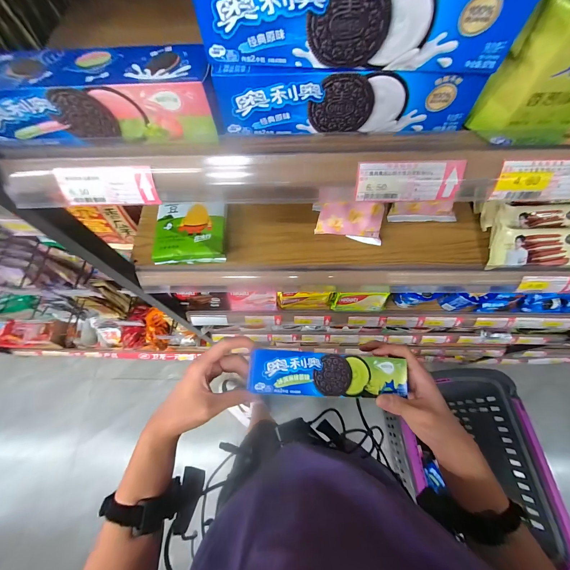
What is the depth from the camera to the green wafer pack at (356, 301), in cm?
67.2
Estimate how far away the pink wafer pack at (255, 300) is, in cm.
69.0
